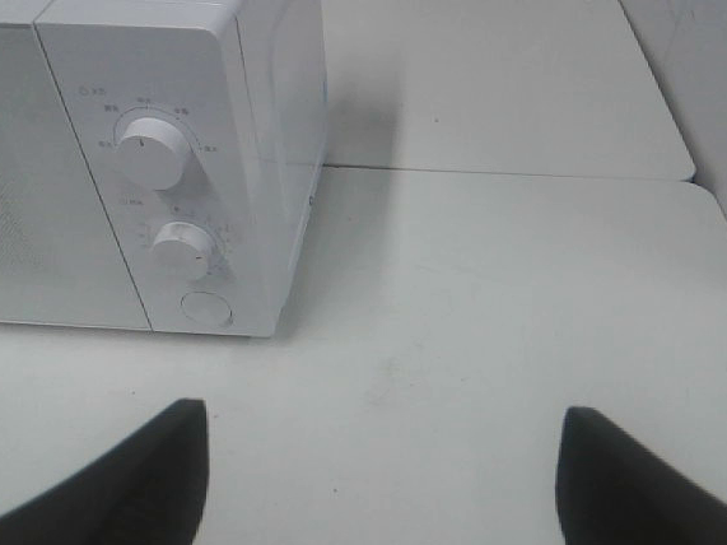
<question>teleop check: sideways distance from claw to the white dial at (153, 149)? Report lengths in centimetres. Count right as positive.</question>
<answer>-12.2</answer>
<question>Seen from my wrist camera, is the white dial at (153, 149) above or below my line, and how far? Report lengths in centimetres. Count down as positive.</question>
<answer>-1.6</answer>
<question>How far is the white dial at (153, 149) beyond where the jaws currently end, along the gripper axis? Report lengths in centimetres.</question>
<answer>24.9</answer>
